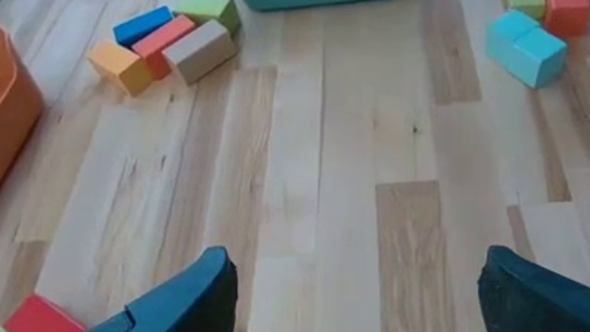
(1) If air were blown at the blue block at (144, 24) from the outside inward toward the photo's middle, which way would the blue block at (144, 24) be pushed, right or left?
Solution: right
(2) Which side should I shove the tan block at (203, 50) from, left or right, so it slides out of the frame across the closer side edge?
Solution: right
